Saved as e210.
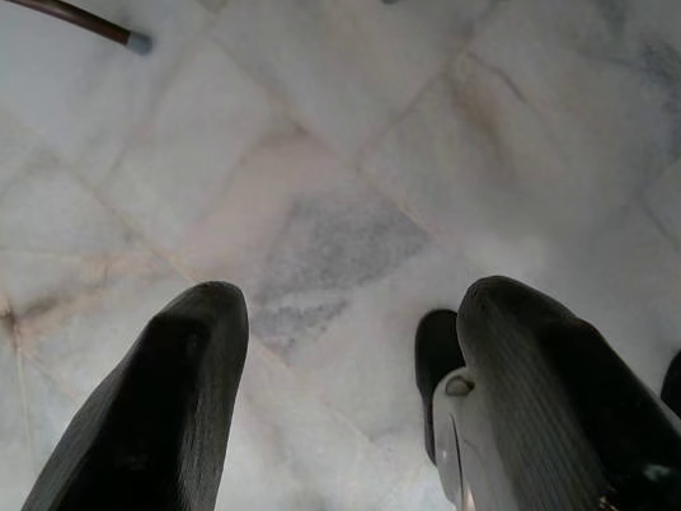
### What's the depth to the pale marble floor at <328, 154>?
67.4 cm.

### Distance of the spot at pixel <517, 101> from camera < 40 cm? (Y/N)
N.

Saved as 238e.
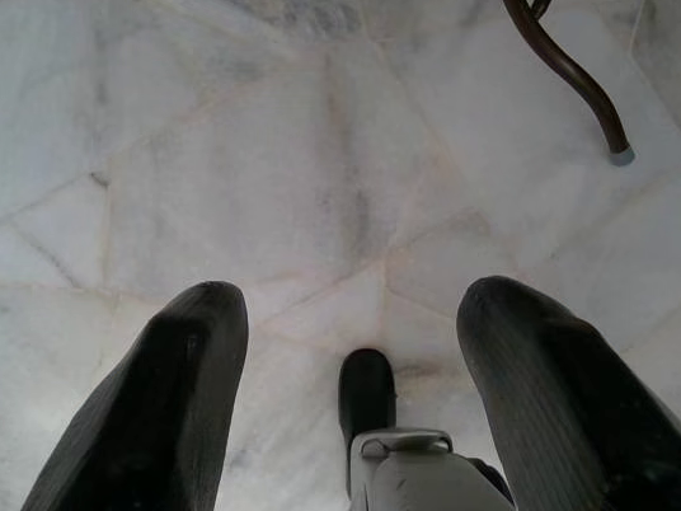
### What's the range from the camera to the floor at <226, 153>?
72.4 cm.

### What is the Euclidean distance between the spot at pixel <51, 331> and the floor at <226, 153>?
34.2 cm.

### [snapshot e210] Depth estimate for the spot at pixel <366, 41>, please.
67.5 cm.

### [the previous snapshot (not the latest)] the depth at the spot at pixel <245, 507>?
67.1 cm.

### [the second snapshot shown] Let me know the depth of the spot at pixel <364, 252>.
69.8 cm.

